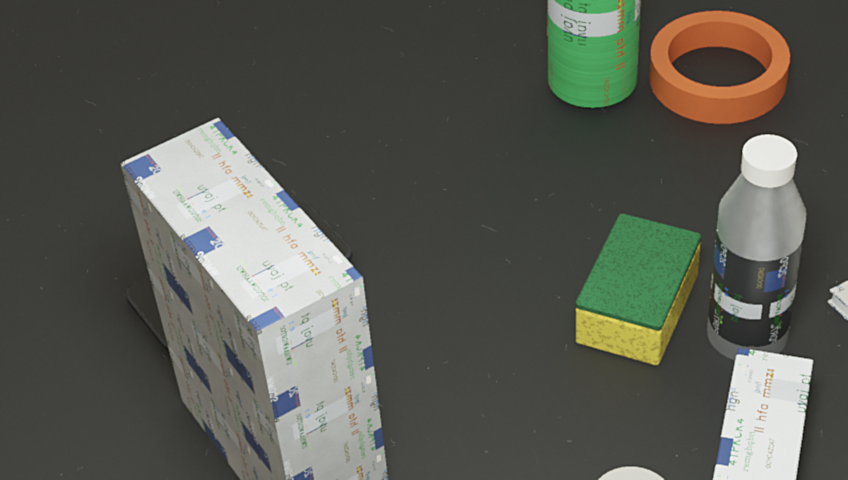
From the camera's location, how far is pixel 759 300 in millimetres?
989

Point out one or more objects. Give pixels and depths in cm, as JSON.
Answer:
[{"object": "bottle", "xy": [757, 252], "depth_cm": 96.0}]

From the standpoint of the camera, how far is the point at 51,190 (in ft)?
3.87

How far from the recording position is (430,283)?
1094 millimetres

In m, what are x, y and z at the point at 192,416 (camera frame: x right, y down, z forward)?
(-0.145, 0.111, 1.027)

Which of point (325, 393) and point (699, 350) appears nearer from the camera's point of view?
point (325, 393)

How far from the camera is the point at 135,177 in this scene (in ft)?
2.88

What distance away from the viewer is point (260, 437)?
89.3 centimetres

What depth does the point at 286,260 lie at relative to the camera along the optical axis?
2.721 ft

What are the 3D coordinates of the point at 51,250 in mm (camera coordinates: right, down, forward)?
(-259, 7, 1137)

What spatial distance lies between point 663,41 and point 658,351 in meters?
0.29

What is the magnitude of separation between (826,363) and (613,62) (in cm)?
27.7

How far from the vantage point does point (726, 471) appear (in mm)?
927

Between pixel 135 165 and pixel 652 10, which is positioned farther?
pixel 652 10

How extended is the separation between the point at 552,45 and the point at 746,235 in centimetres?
28.5

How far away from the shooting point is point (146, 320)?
1.08 m

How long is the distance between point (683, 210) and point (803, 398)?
0.21 meters

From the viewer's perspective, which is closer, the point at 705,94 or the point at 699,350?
the point at 699,350
